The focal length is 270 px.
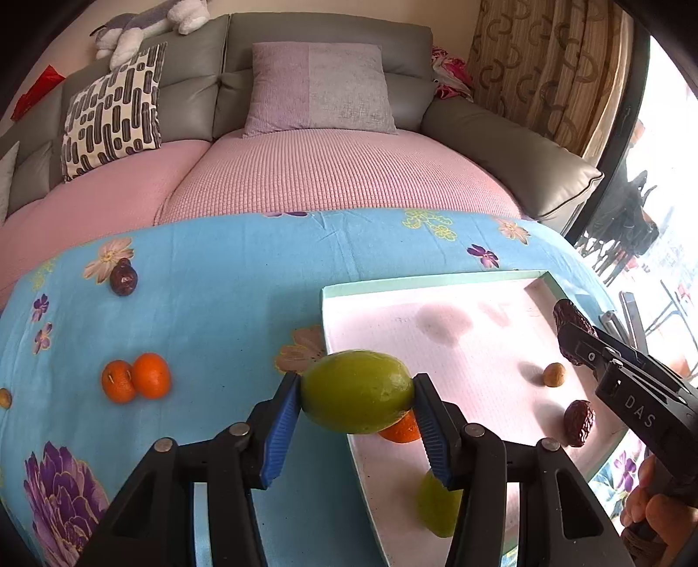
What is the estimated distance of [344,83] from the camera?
0.527 m

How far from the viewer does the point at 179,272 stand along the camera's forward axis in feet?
0.784

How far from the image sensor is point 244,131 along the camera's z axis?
0.534m

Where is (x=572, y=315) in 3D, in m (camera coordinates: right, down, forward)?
(0.163, 0.006, 0.151)

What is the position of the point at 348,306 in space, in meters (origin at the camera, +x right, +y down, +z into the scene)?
(-0.005, -0.001, 0.233)

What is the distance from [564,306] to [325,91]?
27.58 inches

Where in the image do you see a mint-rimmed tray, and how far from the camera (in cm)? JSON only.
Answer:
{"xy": [428, 281], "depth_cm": 24.1}

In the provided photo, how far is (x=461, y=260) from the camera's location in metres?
0.310

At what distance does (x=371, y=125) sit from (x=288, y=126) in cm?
21.9

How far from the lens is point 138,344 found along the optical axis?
0.183 meters

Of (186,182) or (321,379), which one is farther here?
(186,182)

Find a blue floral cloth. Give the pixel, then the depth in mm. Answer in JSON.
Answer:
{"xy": [209, 284], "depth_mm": 236}

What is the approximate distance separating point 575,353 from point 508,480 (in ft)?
0.448

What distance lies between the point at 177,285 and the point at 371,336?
0.200 m

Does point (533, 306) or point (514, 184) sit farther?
point (514, 184)

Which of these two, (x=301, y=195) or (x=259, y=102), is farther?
(x=259, y=102)

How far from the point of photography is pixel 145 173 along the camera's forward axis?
40.5cm

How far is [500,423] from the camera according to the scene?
0.183m

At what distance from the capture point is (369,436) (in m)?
0.170
